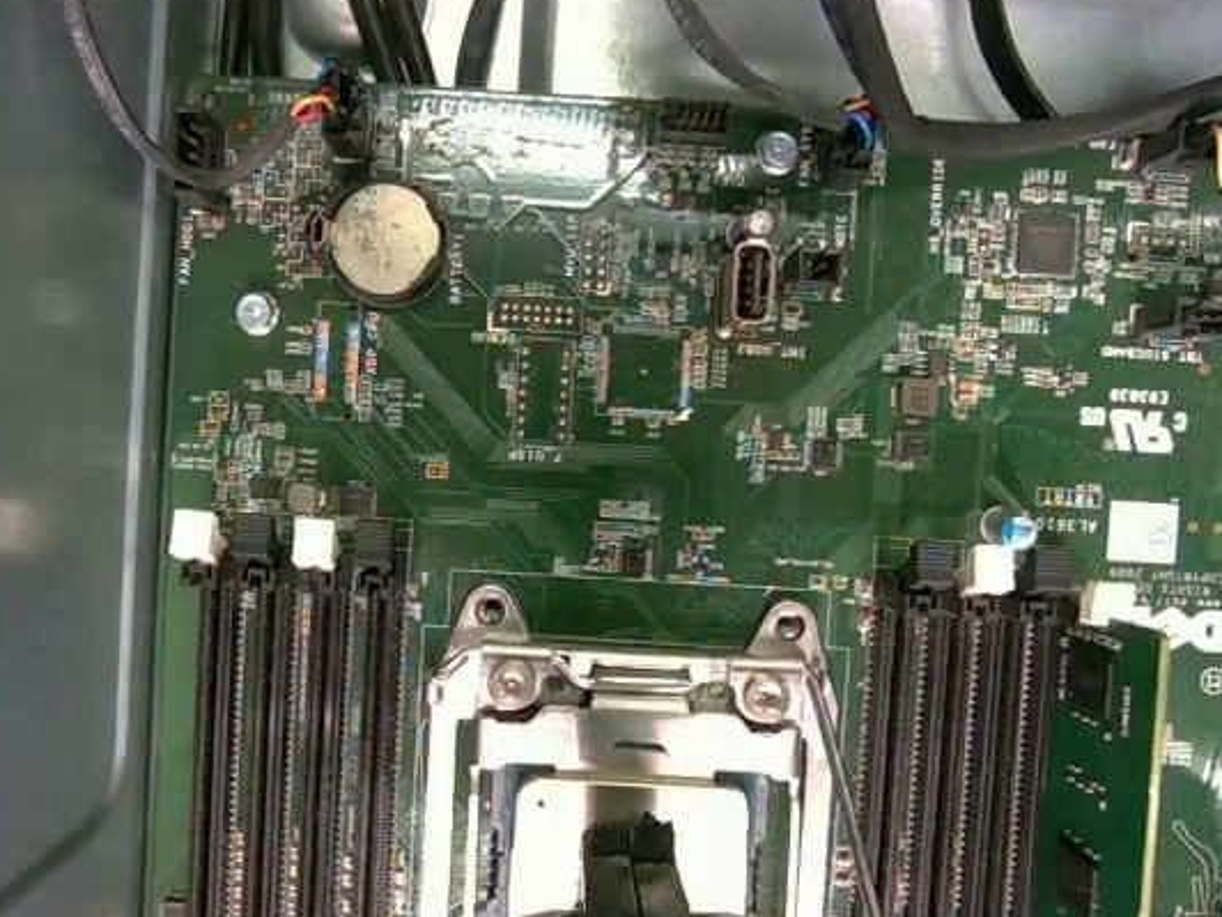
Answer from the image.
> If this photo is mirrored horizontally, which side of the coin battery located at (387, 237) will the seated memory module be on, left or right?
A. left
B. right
A
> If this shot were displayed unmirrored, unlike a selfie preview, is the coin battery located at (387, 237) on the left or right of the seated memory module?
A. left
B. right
A
